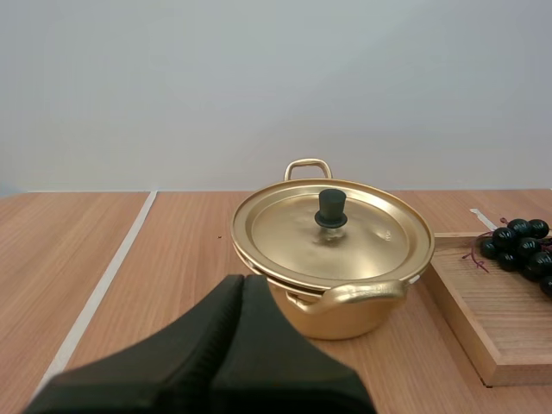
Q: How much distance separates the camera from the knob near (330, 209)? Use a full sentence.
A: Looking through the camera, the knob near (330, 209) is about 10.7 in away.
Q: Camera-wise, the pot near (345, 321) or the spot at (115, 197), which is closer? Use a full sentence.
A: Of the pot near (345, 321) and the spot at (115, 197), the camera is closer to the pot near (345, 321).
Q: How far back from the lens is the spot at (124, 46)? Use a full sentence.
A: From the viewpoint of this photo, the spot at (124, 46) is 15.3 in away.
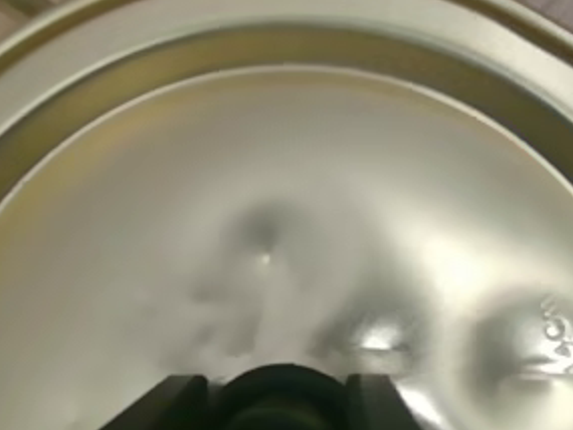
Q: How much distance separates the camera from the spot at (417, 226)? Use a full sentence.
A: Looking through the camera, the spot at (417, 226) is about 5.7 in away.
Q: How far back from the lens is the lid near (308, 213)? Use a full sentence.
A: From the viewpoint of this photo, the lid near (308, 213) is 5.8 in away.
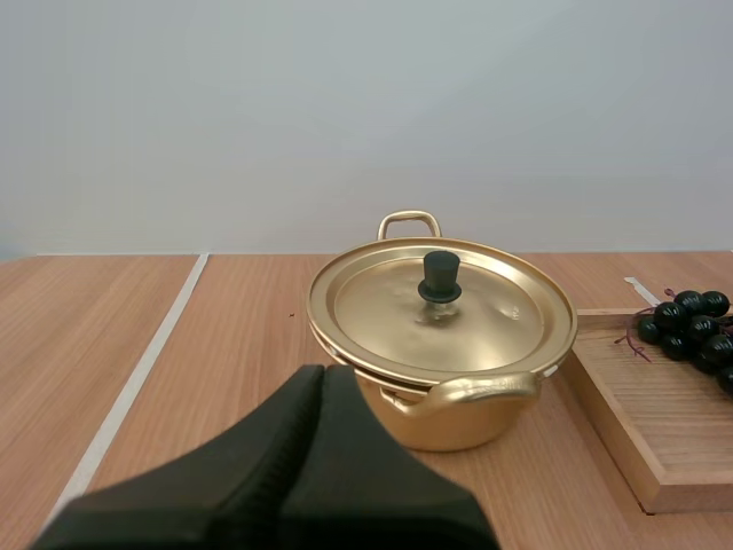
Q: How much distance separates the camera from the spot at (164, 325)? Use a full sentence.
A: Looking through the camera, the spot at (164, 325) is about 14.8 in away.
Q: How far back from the lens is the pot near (447, 391)? Use a full sentence.
A: From the viewpoint of this photo, the pot near (447, 391) is 7.8 in away.
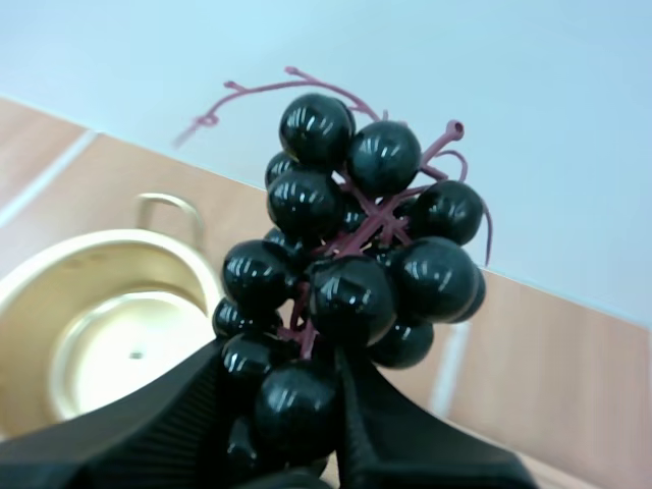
Q: How much distance separates the camera from the spot at (48, 272)? Use a full sentence.
A: Looking through the camera, the spot at (48, 272) is about 11.0 in away.
Q: How far back from the lens is the spot at (395, 55)? Use a full sentence.
A: From the viewpoint of this photo, the spot at (395, 55) is 9.3 in away.
